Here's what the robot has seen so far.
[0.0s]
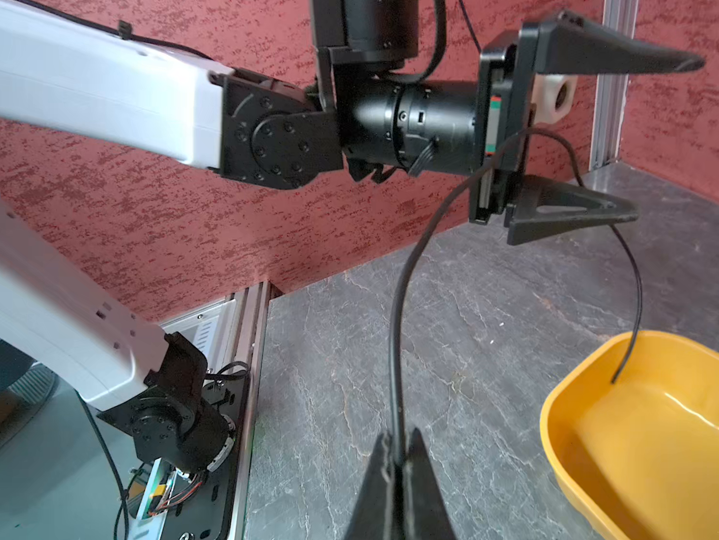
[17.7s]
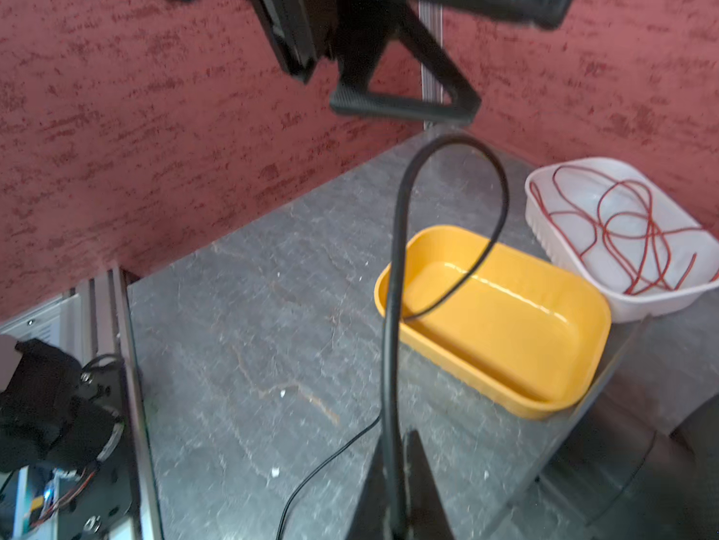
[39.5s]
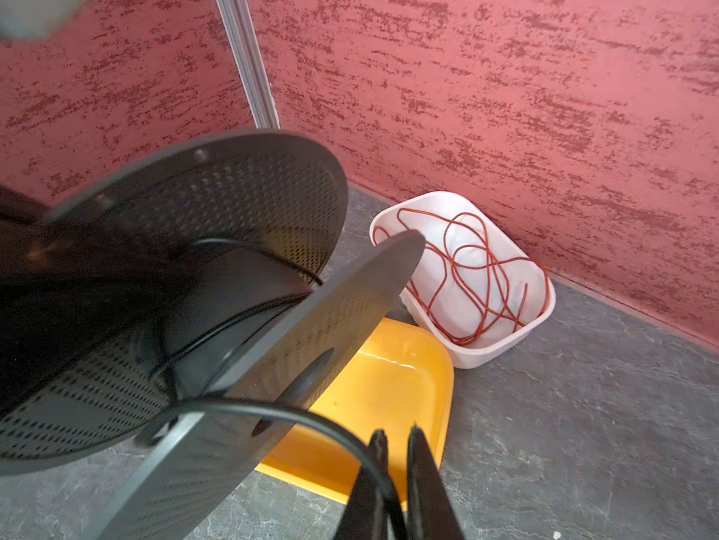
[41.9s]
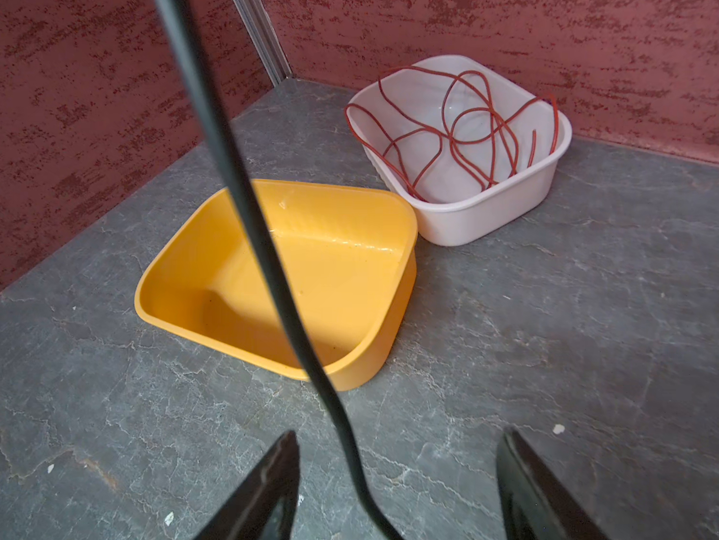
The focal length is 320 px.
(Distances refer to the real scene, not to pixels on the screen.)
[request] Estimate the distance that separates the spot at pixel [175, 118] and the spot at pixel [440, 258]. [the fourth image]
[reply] 58.1 centimeters
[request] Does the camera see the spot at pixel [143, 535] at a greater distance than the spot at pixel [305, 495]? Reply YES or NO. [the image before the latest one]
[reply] NO
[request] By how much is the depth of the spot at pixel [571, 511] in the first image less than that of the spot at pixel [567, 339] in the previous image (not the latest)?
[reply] 14.0 centimeters
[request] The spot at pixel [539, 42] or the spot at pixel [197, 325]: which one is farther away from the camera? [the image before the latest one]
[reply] The spot at pixel [539, 42]
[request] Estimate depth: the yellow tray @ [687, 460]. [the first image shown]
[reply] 24.4 centimeters
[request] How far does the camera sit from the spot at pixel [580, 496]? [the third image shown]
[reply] 29.8 centimeters
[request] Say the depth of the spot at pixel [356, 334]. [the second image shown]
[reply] 44.2 centimeters
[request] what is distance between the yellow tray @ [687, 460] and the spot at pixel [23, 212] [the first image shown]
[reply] 87.3 centimeters
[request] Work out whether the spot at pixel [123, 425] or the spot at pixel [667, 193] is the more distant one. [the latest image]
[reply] The spot at pixel [123, 425]
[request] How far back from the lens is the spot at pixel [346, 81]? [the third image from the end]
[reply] 17.2 centimeters
